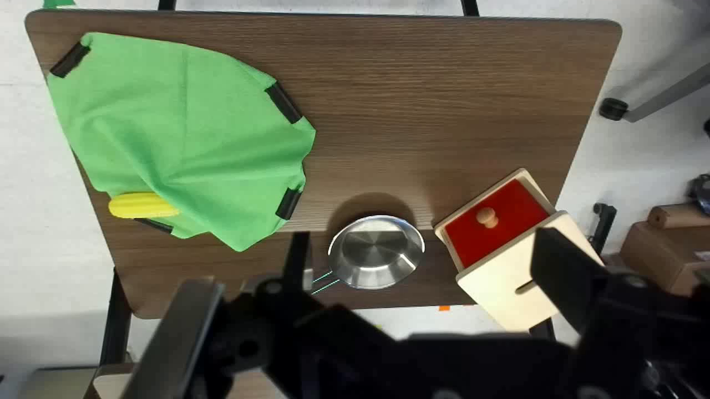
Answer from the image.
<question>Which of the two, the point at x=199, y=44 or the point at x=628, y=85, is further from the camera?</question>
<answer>the point at x=628, y=85</answer>
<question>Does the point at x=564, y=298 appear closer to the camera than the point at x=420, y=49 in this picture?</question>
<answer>yes</answer>
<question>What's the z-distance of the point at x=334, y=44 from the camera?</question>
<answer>approximately 42.2 cm</answer>
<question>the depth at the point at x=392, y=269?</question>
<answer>approximately 61.1 cm</answer>
